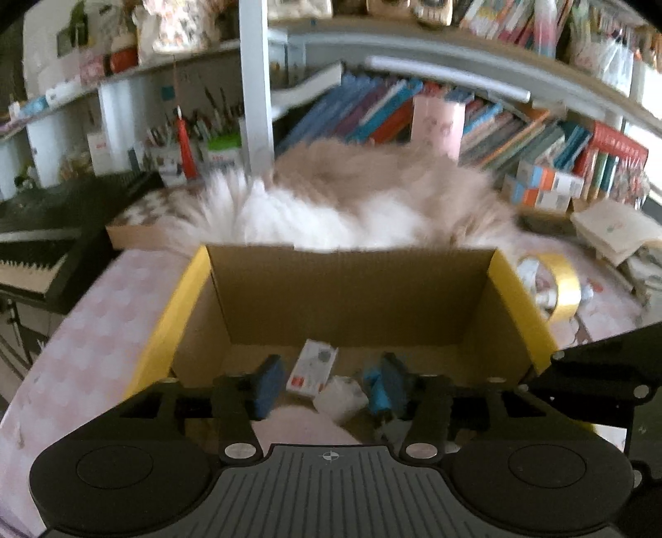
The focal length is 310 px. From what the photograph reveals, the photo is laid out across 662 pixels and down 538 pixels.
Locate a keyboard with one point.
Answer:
[37,252]

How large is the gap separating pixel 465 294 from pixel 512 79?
58.4 cm

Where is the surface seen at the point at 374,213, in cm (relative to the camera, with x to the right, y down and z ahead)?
(4.4, -7.7, 32.1)

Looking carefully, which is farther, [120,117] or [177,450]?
[120,117]

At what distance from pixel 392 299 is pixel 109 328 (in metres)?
0.34

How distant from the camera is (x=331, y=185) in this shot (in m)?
0.34

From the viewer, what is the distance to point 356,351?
29.4 cm

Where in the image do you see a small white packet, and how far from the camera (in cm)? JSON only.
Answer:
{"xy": [310, 368], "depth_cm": 26.3}

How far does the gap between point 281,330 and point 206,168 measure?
1.525 ft

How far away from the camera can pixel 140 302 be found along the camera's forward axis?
347 mm

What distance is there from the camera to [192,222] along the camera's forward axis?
0.28m

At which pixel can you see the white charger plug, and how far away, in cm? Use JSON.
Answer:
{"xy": [339, 398], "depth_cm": 23.4}

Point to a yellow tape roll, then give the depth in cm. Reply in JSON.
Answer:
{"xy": [555, 285], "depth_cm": 27.2}

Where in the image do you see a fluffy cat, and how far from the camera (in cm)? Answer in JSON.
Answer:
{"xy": [360, 206], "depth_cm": 32.4}

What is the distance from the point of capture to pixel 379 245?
32.2 centimetres

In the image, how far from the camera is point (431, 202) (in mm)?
329

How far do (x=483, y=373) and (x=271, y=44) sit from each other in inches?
24.45

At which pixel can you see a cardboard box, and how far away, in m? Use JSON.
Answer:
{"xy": [352, 289], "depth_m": 0.250}

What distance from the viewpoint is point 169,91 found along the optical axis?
0.66 meters

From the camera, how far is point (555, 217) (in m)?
0.50

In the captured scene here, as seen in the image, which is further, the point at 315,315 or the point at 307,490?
the point at 315,315

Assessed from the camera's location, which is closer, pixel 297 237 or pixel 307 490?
pixel 307 490

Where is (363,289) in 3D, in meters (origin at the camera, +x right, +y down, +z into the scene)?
(0.025, 0.003, 0.250)
